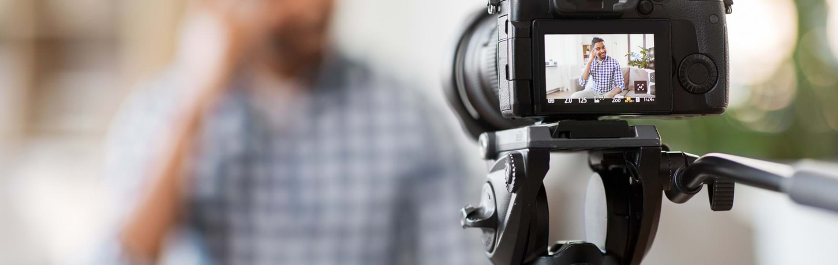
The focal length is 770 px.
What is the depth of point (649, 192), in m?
0.444
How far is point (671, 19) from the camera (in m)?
0.446
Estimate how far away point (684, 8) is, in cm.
45.0
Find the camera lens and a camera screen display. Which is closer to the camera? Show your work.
Camera lens: pixel (477, 78), depth ~ 55.7 cm
Camera screen display: pixel (599, 69), depth ~ 43.0 cm
Compare the depths: 43.0 < 55.7
Answer: camera screen display
